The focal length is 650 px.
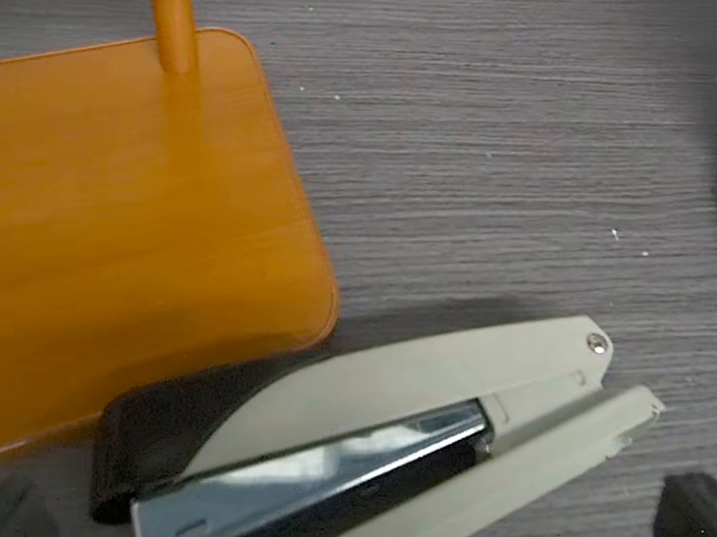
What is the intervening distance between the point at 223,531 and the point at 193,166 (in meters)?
0.112

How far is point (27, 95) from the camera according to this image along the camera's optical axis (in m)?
0.227

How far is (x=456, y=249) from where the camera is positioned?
23.8 cm

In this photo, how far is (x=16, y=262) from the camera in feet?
0.654

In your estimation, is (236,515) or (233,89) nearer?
(236,515)

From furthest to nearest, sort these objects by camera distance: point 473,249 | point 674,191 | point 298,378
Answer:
1. point 674,191
2. point 473,249
3. point 298,378

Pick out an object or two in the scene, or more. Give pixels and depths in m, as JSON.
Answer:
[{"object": "beige stapler", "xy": [361, 474], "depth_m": 0.173}]

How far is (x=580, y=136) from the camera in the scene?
272 millimetres

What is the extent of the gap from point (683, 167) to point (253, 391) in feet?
0.657

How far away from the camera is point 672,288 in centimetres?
24.4

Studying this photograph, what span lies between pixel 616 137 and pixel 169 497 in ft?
0.711

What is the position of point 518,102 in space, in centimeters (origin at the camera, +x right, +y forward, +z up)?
(6.9, 27.5, 6.8)

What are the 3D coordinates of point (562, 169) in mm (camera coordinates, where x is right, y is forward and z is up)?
(82, 262, 39)

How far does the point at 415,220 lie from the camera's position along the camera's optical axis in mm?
241

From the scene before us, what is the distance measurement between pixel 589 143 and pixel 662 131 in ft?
0.123

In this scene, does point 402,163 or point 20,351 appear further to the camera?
point 402,163

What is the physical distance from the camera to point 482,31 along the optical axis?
293mm

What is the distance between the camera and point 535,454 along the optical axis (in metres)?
0.178
